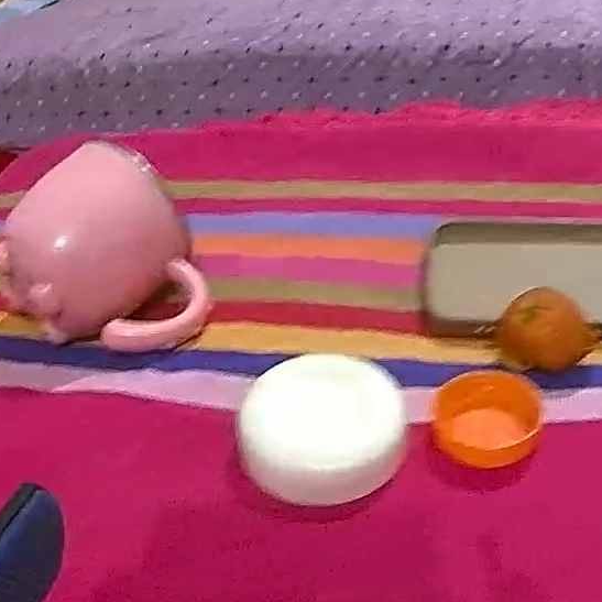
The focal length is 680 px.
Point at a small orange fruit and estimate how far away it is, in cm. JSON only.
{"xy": [544, 328], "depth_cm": 25.5}
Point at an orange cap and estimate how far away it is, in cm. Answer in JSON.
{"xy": [488, 417], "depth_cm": 24.4}
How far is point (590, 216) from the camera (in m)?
0.347
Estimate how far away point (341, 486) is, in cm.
21.7
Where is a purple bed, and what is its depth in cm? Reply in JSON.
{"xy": [336, 39], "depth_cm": 95.9}
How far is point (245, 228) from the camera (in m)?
0.361
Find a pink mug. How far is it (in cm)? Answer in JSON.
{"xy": [100, 253], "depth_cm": 27.4}
